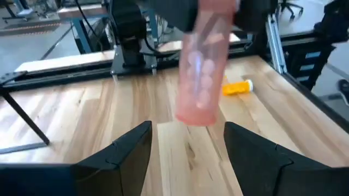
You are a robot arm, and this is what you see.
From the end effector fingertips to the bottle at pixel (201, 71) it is 0.041 m.
